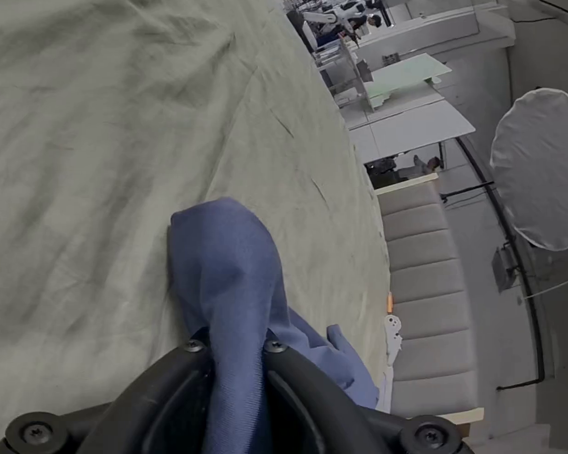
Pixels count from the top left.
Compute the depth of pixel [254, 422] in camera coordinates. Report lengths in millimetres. Somewhere near 69 mm.
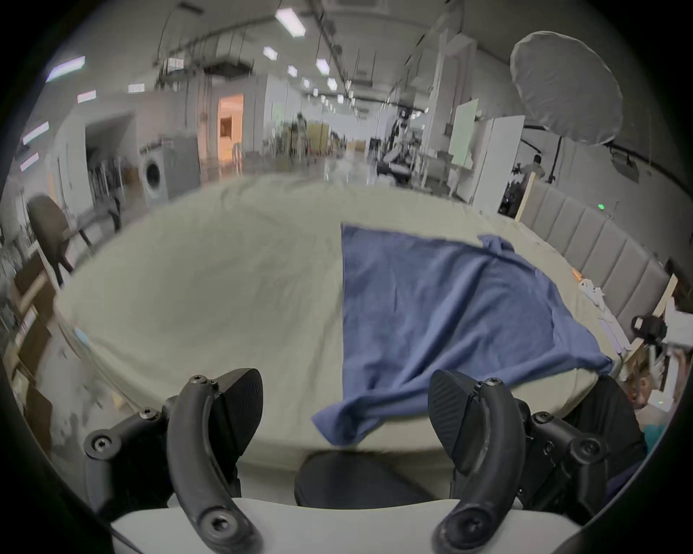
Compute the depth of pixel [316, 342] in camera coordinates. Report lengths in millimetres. Somewhere near 248 mm.
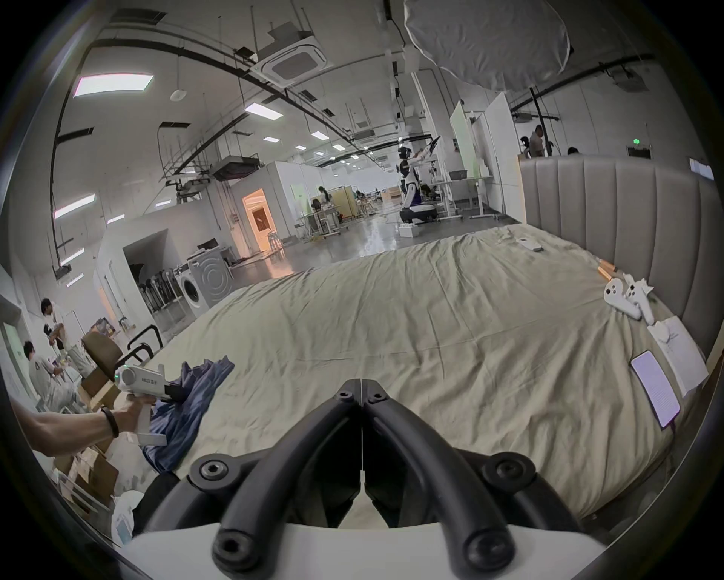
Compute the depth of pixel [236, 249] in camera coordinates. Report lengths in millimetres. Somewhere near 6842 mm.
